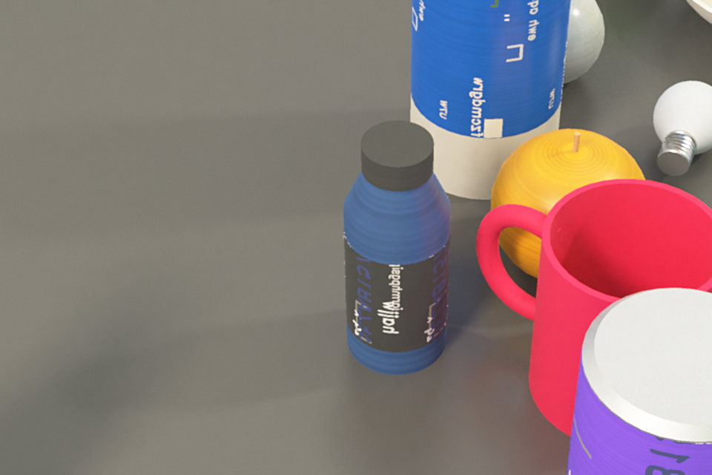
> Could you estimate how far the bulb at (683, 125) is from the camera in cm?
About 77 cm.
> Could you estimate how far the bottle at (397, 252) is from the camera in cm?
About 64 cm.
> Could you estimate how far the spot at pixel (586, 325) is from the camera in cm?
About 61 cm.
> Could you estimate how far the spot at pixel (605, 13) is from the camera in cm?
About 89 cm.
